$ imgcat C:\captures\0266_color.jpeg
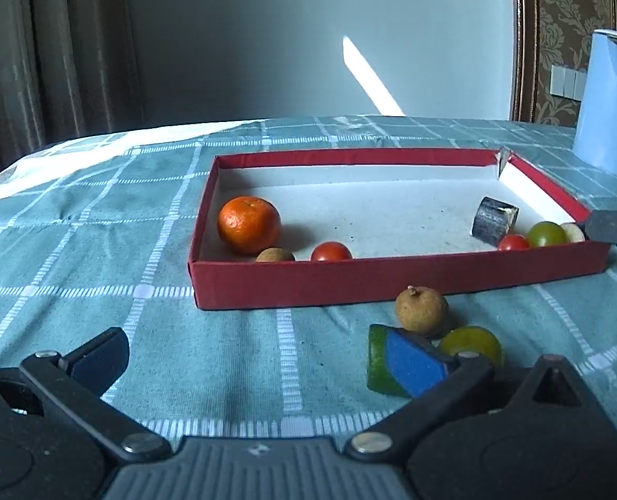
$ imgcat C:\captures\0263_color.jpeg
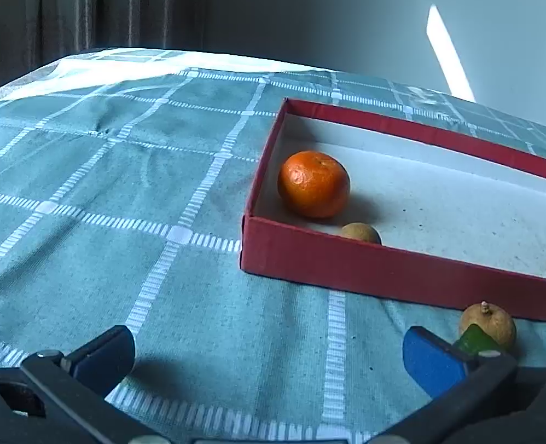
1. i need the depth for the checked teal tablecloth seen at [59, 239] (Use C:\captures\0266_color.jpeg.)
11.4 inches
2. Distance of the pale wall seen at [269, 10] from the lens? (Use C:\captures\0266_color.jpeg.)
40.8 inches
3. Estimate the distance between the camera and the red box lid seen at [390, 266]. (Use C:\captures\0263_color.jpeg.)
7.4 inches
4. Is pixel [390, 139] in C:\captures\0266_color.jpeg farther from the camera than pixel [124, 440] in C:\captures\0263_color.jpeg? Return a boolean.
true
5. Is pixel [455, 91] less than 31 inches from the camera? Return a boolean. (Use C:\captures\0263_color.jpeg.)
false
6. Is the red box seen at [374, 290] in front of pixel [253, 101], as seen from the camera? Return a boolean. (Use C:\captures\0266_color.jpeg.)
true
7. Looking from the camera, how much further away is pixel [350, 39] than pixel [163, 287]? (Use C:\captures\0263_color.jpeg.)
35.9 inches
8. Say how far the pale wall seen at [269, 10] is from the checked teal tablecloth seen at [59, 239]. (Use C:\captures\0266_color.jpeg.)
41.4 inches
